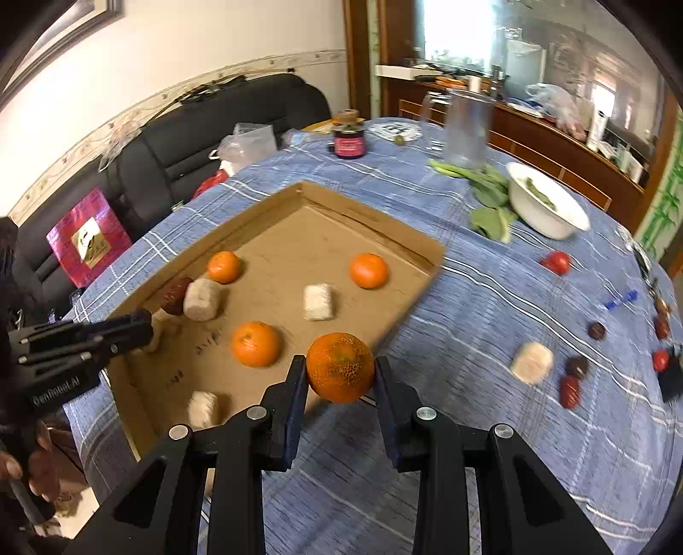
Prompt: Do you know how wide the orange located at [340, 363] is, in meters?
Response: Somewhere near 0.029 m.

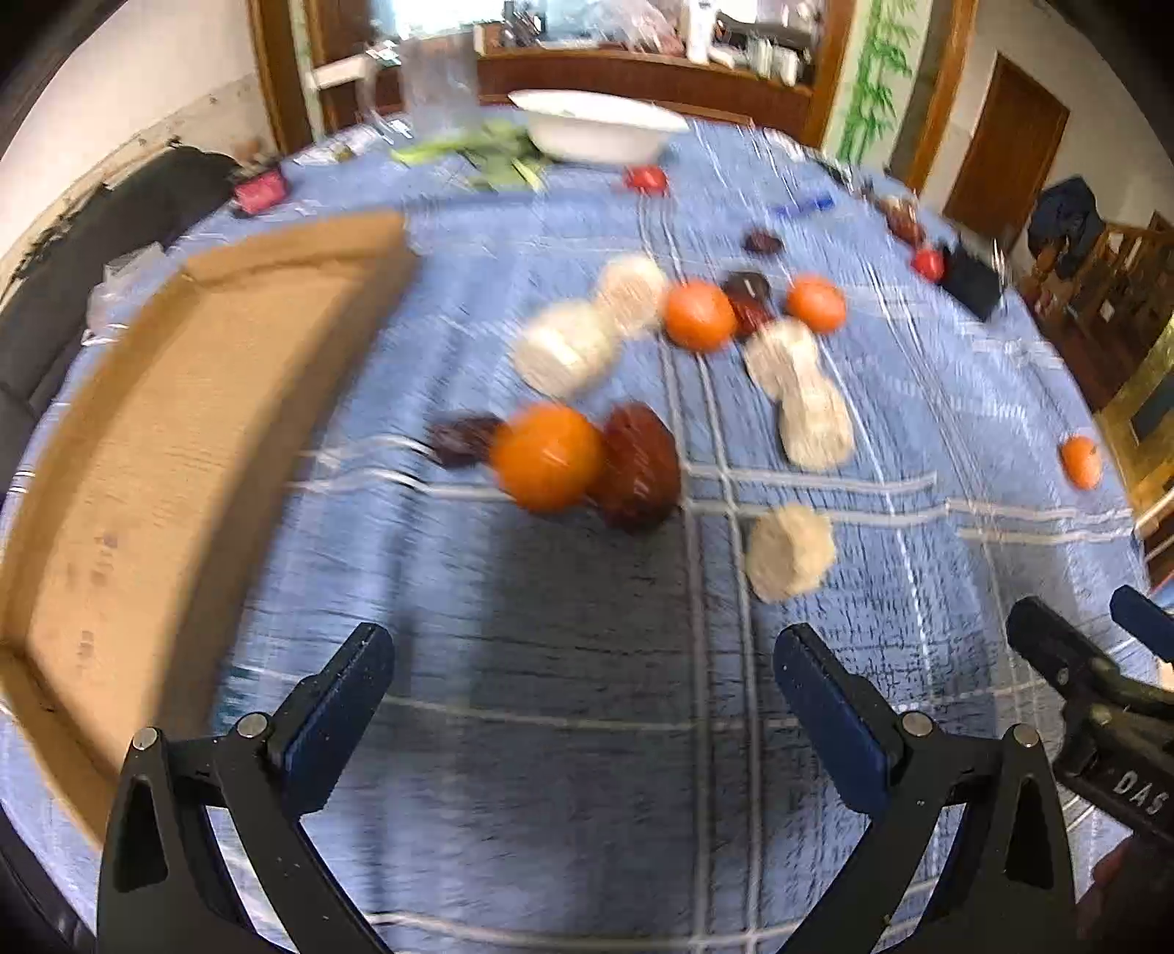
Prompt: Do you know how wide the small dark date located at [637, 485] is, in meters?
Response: Somewhere near 0.023 m.

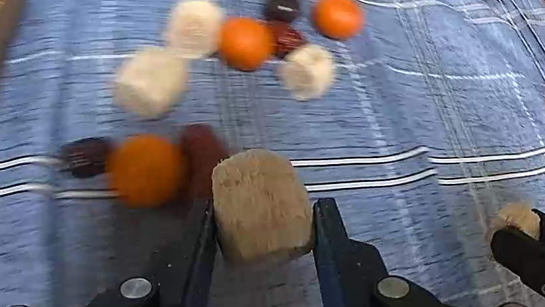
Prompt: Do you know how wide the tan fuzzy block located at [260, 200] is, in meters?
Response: Somewhere near 0.027 m.

